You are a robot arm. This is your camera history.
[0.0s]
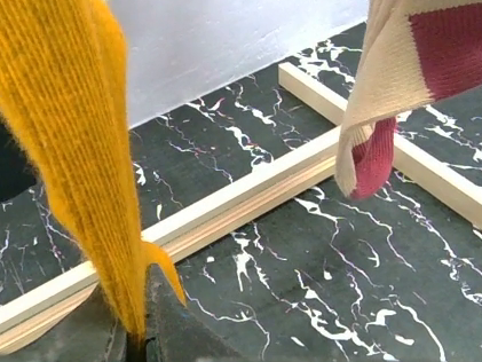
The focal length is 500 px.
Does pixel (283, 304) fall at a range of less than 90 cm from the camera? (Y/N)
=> Y
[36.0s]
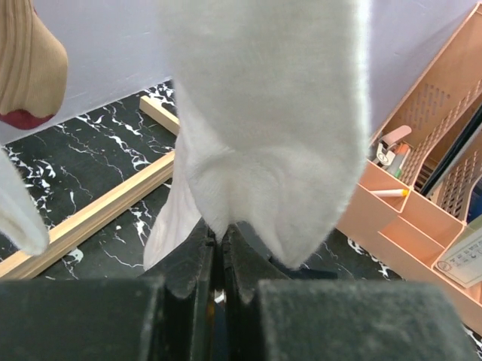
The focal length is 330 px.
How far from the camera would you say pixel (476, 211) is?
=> Around 50.0 cm
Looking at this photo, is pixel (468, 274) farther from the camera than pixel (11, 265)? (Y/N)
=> Y
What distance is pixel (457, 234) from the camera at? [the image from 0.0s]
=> Around 40.9 cm
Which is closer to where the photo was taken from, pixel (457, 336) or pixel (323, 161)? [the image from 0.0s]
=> Pixel (457, 336)
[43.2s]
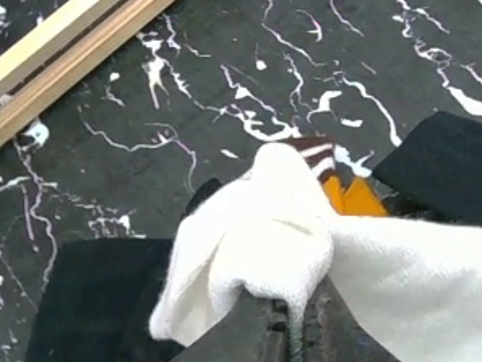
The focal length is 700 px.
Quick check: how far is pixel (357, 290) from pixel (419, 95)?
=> Around 25.3 cm
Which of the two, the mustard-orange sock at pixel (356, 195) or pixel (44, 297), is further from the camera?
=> Pixel (44, 297)
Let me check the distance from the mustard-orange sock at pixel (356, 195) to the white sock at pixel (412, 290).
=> Around 15.9 cm
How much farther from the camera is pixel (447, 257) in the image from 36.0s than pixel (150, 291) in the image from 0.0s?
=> 34.0 cm
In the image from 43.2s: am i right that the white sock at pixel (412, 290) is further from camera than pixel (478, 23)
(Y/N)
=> N
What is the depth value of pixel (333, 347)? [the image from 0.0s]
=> Around 34.8 cm
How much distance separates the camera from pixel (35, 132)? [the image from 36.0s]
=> Around 44.2 cm
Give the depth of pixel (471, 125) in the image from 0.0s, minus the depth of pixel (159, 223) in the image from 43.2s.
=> 10.8 cm
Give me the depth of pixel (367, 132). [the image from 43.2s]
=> Around 37.7 cm
